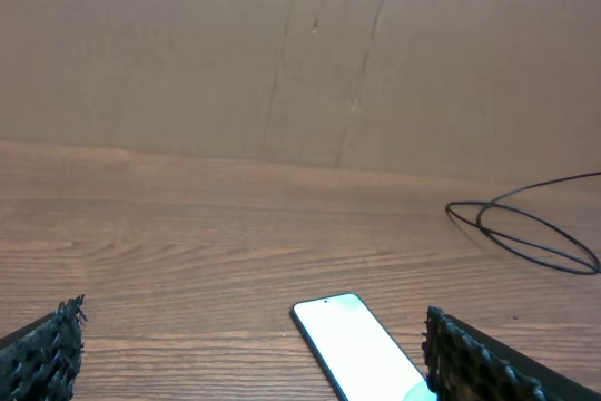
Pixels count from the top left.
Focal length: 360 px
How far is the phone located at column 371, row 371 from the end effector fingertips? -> Roughly 237 mm
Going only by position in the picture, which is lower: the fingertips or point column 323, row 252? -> The fingertips
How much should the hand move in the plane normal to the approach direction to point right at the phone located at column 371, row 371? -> Right 92 mm; down 177 mm
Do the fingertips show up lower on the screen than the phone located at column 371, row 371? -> No
